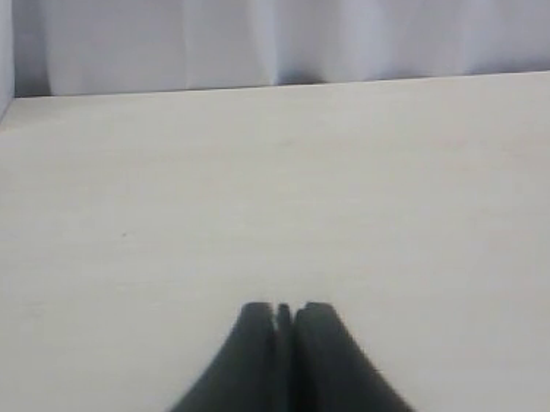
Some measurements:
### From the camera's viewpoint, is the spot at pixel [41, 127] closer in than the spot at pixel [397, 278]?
no

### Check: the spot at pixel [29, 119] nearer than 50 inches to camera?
yes

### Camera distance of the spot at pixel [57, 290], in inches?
about 17.6 inches

